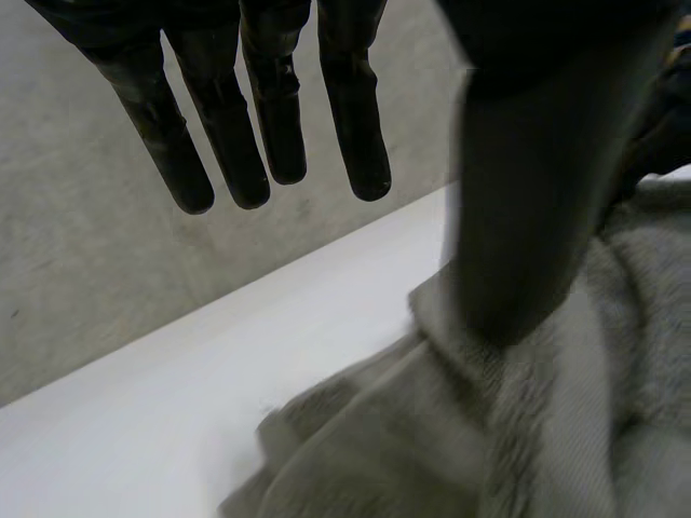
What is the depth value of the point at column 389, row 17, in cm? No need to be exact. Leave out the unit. 76
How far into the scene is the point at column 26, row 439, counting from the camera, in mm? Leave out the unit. 418
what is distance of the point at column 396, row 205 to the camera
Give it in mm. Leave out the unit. 801
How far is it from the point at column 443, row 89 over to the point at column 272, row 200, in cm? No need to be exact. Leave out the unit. 42
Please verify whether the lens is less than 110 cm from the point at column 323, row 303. yep
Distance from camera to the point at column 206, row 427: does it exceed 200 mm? yep
